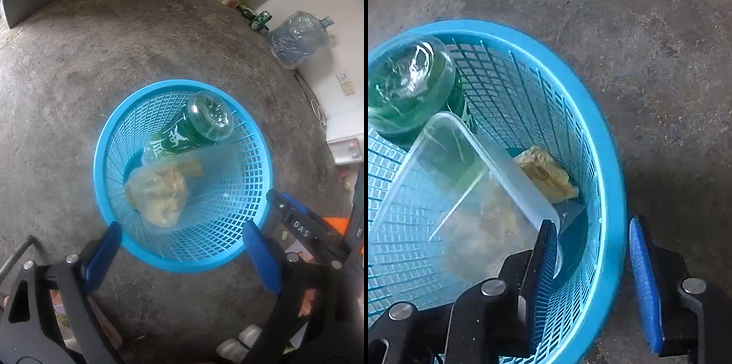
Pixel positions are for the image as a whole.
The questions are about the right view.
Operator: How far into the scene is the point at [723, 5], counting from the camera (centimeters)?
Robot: 36.1 centimeters
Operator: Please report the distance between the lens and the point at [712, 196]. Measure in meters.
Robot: 0.331 meters
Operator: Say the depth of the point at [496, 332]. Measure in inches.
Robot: 2.8 inches
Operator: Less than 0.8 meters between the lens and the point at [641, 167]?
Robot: yep
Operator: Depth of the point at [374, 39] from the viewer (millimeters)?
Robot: 493 millimeters
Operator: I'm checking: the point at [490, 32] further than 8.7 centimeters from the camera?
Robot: yep
